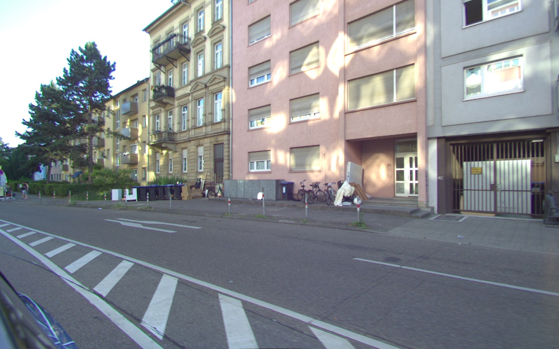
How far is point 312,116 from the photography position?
16.6 metres

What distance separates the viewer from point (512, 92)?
34.0 feet

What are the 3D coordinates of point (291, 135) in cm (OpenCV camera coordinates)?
(100, -223, 1740)

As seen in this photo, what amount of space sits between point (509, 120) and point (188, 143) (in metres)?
21.7

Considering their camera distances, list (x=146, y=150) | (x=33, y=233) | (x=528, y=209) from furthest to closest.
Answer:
(x=146, y=150) → (x=528, y=209) → (x=33, y=233)

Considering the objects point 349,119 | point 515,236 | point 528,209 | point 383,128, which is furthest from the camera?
point 349,119

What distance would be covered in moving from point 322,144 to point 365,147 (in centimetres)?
236

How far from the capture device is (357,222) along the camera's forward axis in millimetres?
9995

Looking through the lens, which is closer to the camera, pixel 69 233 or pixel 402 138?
pixel 69 233

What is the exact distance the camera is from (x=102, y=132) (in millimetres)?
33154

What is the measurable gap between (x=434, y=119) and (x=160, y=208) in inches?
574

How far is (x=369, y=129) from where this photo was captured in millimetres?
13751

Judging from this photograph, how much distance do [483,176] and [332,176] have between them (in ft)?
21.4

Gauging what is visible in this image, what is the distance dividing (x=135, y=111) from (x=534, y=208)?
33.7 m

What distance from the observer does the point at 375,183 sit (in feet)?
50.7

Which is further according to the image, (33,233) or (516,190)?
(516,190)

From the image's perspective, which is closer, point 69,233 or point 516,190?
point 69,233

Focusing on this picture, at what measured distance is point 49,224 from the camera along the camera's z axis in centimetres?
1034

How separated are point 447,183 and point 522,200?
97.4 inches

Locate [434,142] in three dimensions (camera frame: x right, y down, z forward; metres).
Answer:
(6.73, -1.27, 12.23)

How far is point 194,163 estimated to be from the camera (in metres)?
24.1

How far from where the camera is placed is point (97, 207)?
18035 mm

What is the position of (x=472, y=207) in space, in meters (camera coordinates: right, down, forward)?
(8.01, 1.36, 11.76)
